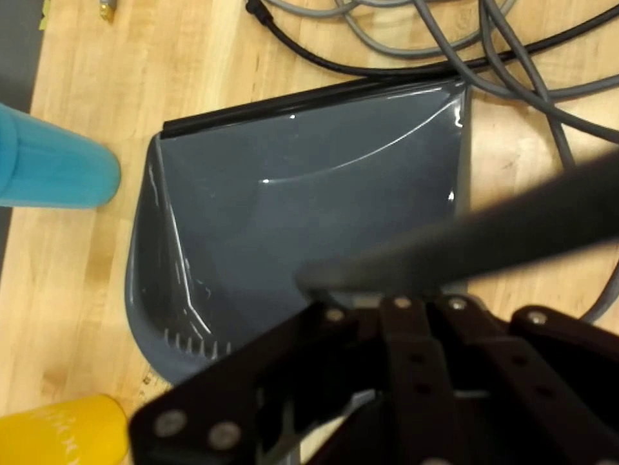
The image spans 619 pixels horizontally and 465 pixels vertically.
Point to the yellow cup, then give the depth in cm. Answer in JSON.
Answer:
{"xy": [42, 433], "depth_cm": 31.3}

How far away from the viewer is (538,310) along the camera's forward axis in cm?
12.0

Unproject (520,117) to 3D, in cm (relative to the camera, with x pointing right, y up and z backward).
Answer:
(12.9, 7.0, -28.7)

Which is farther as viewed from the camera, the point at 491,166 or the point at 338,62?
the point at 338,62

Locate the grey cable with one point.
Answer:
(563, 148)

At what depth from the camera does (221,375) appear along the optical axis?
0.096 meters

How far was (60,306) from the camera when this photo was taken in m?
0.414

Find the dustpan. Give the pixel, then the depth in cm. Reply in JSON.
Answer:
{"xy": [293, 188], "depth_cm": 33.1}

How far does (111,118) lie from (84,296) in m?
0.151

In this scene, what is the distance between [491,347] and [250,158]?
27.0cm

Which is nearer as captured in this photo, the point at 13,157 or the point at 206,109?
the point at 13,157

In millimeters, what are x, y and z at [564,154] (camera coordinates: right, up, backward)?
(150, 46, -274)

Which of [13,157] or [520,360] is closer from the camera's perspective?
[520,360]

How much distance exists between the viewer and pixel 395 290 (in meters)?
0.134

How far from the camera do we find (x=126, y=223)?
0.391 metres

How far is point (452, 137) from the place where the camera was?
0.959 feet

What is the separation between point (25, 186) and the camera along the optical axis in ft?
1.023

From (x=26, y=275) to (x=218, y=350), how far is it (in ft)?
0.811

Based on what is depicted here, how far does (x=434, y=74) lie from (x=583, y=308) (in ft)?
0.551

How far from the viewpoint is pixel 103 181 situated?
1.221 feet
